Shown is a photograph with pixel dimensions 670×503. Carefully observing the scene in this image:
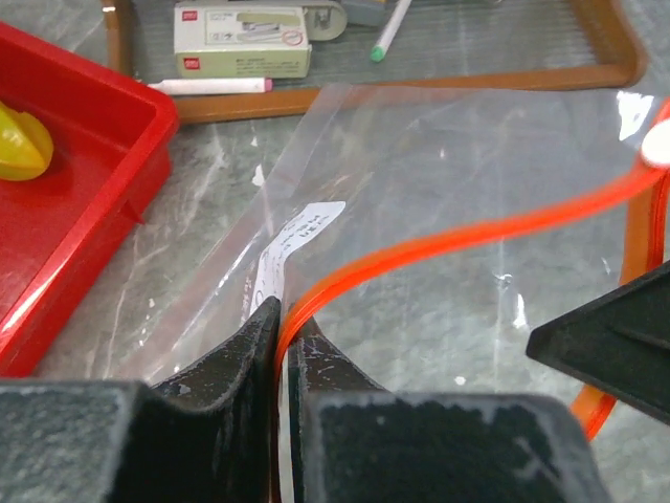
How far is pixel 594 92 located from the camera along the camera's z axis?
460mm

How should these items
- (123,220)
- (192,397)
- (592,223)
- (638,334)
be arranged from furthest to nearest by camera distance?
(592,223), (123,220), (638,334), (192,397)

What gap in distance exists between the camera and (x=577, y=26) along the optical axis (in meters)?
0.50

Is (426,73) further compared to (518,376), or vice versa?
(426,73)

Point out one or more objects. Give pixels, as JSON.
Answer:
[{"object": "white label", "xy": [294, 241]}]

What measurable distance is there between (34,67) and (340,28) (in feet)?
0.86

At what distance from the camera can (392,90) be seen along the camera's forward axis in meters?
0.42

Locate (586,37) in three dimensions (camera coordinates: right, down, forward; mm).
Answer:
(265, -226, 493)

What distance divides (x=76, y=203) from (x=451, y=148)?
32.4 centimetres

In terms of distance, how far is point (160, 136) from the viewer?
297 mm

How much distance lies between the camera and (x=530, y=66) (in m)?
0.47

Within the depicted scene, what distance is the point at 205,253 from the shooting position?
0.35m

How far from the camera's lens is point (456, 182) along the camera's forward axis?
15.95 inches

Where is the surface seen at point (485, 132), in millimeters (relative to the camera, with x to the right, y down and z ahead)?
(137, -109, 425)

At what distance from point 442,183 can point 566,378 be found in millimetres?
183

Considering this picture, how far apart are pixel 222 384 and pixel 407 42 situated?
1.508 ft

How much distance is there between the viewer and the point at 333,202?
1.263 feet

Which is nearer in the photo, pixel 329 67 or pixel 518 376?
pixel 518 376
